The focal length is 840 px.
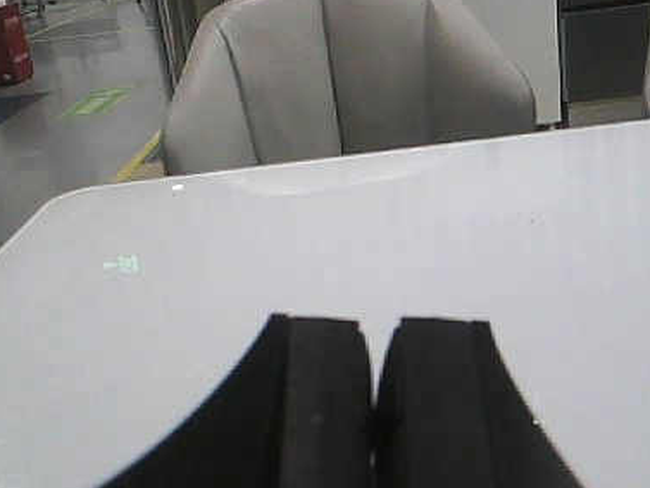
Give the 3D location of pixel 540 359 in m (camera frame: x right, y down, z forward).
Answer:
(0.125, 0.067, 0.490)

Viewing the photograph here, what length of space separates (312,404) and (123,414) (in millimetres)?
431

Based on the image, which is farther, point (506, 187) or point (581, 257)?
point (506, 187)

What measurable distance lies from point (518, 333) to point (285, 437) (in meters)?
0.447

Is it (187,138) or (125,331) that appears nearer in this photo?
(125,331)

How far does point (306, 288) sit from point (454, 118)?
566 millimetres

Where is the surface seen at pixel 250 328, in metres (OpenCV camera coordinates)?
(-0.050, 0.056, 0.579)

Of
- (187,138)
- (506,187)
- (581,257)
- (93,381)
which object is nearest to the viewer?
(93,381)

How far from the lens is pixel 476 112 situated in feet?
3.595

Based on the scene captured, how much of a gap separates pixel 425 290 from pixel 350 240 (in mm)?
117

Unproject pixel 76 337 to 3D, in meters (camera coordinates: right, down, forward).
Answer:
(-0.171, 0.064, 0.607)

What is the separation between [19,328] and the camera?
63.6 centimetres

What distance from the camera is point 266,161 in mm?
1156

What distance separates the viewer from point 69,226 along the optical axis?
0.822 meters

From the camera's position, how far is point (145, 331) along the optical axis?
0.599 metres

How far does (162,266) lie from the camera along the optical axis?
70.1cm

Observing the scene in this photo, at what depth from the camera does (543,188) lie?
738 millimetres

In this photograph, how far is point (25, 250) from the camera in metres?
0.780

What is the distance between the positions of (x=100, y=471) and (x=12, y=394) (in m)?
0.122

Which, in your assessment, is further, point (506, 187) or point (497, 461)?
point (506, 187)

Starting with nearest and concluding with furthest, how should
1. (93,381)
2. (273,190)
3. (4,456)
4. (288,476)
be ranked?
(288,476)
(4,456)
(93,381)
(273,190)

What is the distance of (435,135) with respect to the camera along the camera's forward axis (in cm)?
114.2
